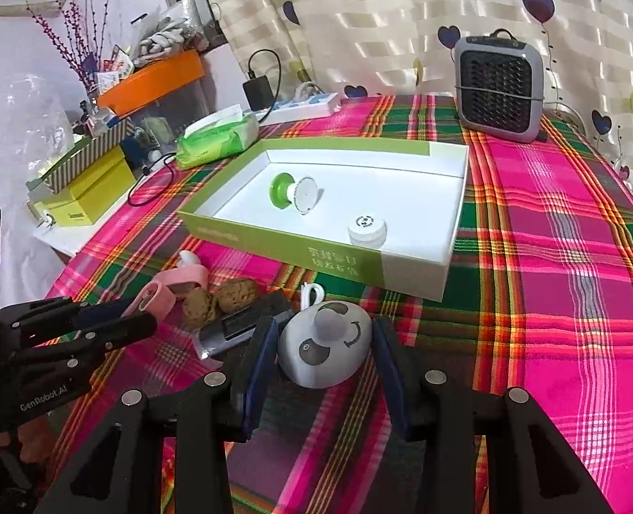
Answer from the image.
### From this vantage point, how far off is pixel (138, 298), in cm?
17.4 cm or so.

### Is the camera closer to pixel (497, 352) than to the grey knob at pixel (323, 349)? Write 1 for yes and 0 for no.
0

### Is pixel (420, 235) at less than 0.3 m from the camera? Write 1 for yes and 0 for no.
1

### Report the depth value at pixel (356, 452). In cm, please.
Close to 11.4 cm.

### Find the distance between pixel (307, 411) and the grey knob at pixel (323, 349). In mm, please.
Close to 57 mm.

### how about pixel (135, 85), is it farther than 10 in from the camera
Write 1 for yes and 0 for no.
1

